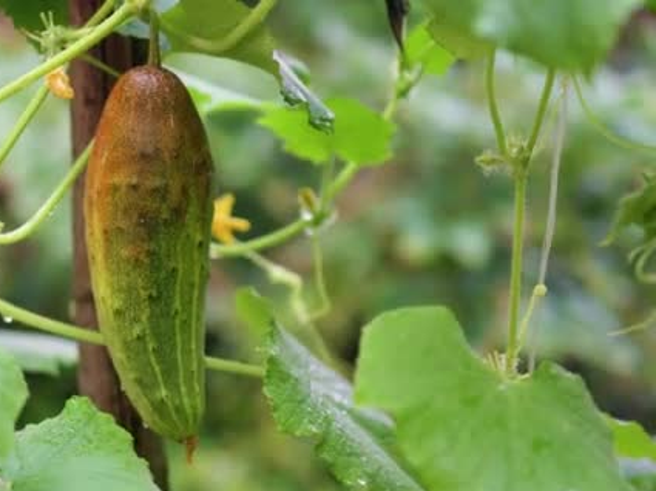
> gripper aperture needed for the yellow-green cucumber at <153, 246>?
approx. 4.6cm
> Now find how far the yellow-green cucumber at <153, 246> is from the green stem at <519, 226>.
approx. 13.7cm
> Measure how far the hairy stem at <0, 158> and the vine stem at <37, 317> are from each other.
approx. 9.4cm
